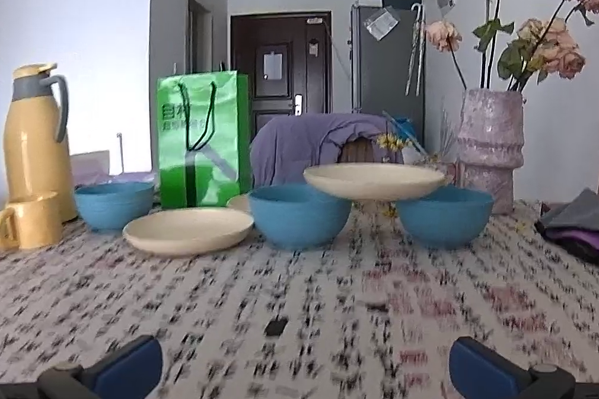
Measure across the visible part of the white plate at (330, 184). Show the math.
Physical span ≈ 17.8 cm
Edge pixels: (307, 182), (445, 182)
Span in the image = 445 - 307 = 138 px
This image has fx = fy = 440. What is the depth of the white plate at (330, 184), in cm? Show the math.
Distance from the camera = focal length × physical span / span in the image = 440 × 17.8 / 138 = 56.8 cm
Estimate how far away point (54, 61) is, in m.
2.808
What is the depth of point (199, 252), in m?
0.576
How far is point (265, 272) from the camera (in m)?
0.513
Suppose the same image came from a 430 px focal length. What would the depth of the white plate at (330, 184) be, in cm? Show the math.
Distance from the camera = focal length × physical span / span in the image = 430 × 17.8 / 138 = 55.5 cm
